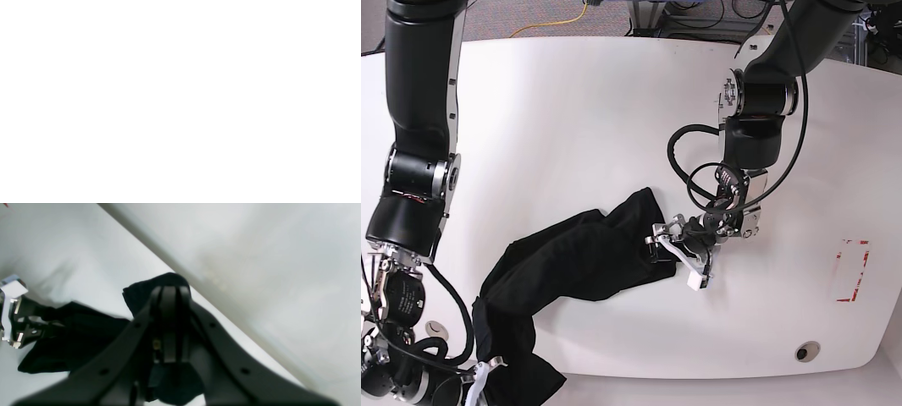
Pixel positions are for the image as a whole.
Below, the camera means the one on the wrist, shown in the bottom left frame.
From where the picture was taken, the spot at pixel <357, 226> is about 35.8 cm away.
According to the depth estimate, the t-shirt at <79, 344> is 47.9 cm from the camera.
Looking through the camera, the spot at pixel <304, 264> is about 45.2 cm away.
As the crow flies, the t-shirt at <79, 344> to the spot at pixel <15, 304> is 17.1 cm.
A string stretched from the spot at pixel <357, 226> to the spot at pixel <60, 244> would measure 76.6 cm.
